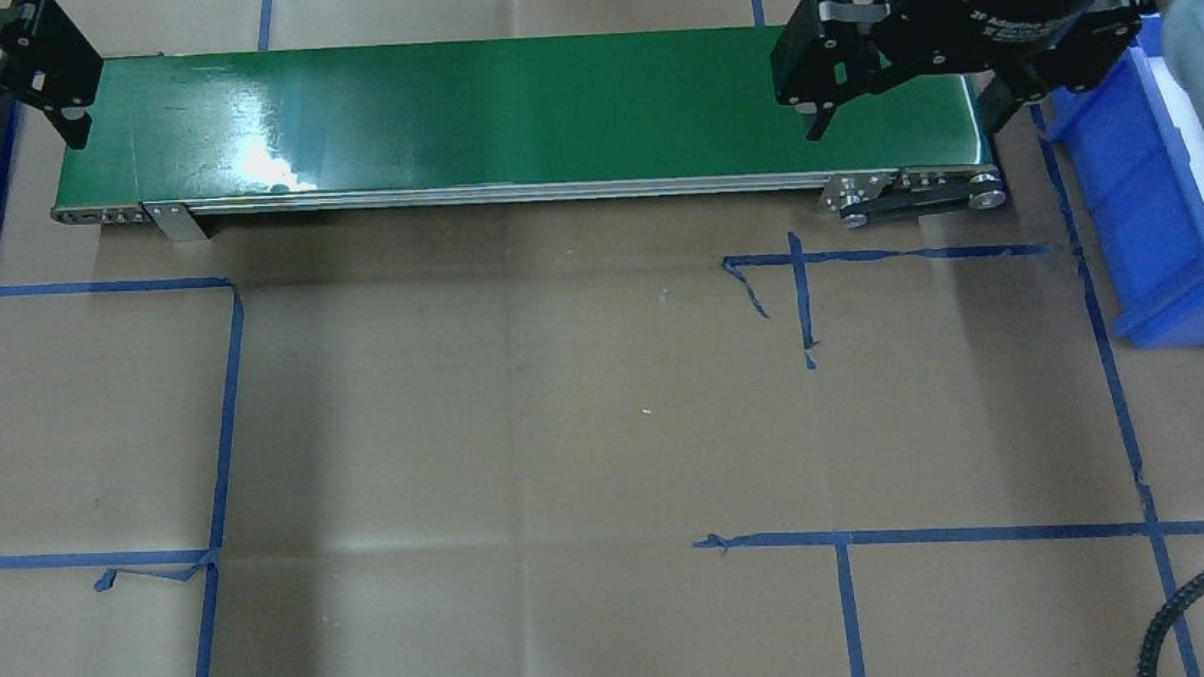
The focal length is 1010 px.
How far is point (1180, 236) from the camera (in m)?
0.76
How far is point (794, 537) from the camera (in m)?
0.78
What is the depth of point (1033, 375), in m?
0.83
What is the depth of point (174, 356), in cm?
87.1
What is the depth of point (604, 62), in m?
0.89
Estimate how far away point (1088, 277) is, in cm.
85.6
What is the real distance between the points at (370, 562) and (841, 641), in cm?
36.1
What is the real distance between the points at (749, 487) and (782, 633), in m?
0.11
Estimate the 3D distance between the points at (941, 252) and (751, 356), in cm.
19.4
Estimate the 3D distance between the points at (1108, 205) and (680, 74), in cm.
37.7
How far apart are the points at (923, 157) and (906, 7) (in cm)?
44.4
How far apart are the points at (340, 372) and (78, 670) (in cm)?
30.2
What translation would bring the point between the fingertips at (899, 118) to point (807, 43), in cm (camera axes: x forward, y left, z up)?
-8.0, 7.4, 2.1
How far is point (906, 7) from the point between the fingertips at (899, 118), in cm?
12.3
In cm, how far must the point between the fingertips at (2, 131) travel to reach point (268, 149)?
31.2
